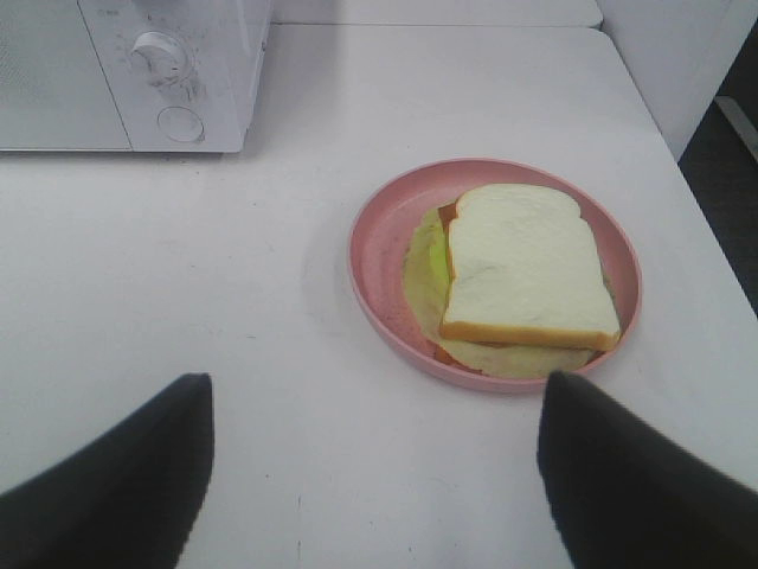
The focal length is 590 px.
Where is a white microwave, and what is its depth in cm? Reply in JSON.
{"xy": [137, 76], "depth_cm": 43.3}
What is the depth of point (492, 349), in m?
0.38
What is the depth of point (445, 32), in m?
0.68
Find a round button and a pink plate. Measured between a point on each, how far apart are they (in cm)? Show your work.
Round button: pixel (180, 123), depth ≈ 48.7 cm
Pink plate: pixel (387, 219), depth ≈ 47.0 cm
Offset in the image plane ≈ 18.7 cm
Depth offset = 48.7 - 47.0 = 1.7 cm
Total distance = √(offset in the image plane² + depth offset²) = √(18.7² + 1.7²) = 18.8 cm
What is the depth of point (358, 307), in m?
0.43
